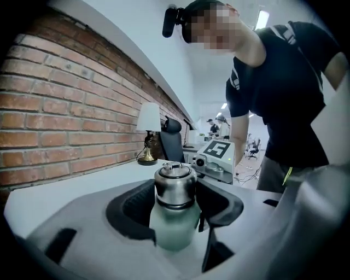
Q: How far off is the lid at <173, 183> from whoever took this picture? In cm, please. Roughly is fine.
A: 9 cm.
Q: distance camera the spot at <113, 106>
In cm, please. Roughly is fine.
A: 38 cm.
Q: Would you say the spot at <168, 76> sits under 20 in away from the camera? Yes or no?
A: No.
